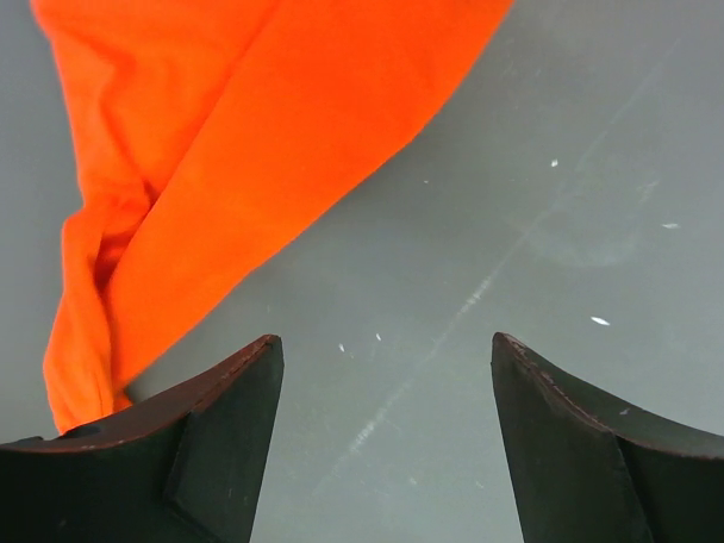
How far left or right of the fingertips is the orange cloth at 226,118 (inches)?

3 inches left

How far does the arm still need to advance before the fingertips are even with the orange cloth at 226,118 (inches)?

approx. 4 inches

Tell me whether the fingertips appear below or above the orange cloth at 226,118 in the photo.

below

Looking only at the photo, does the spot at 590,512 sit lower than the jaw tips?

yes

